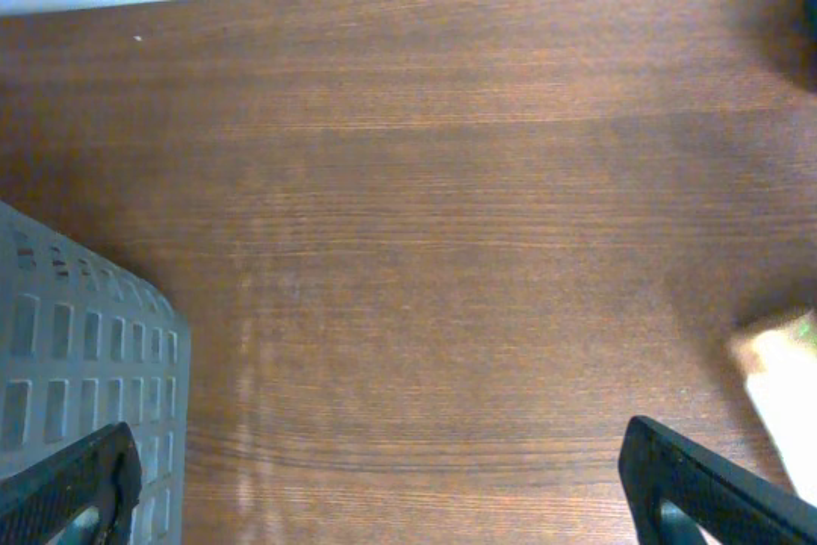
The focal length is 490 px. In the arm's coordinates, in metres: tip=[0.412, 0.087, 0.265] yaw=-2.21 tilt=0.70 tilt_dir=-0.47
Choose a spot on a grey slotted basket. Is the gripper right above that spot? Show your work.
Grey slotted basket: at (43, 339)
Spot straight below the gripper: (434, 404)
Gap right in the picture ≈ -0.166 m
Gap up in the picture ≈ 0.031 m
Picture right, in the arm's axes = (cos(yaw), sin(yaw)) = (cos(-2.21), sin(-2.21)) = (-0.597, -0.803)
Picture up, in the arm's axes = (-sin(yaw), cos(yaw)) = (0.803, -0.597)
Move = gap right * picture right + gap up * picture up = -0.166 * (-0.597, -0.803) + 0.031 * (0.803, -0.597) = (0.124, 0.115) m
Goal = tip + move = (0.412, 0.087) + (0.124, 0.115) = (0.536, 0.202) m
Distance to move = sqrt(0.124^2 + 0.115^2) = 0.169 m
Lined up (within 0.02 m)? 0.169 >= 0.02, so no
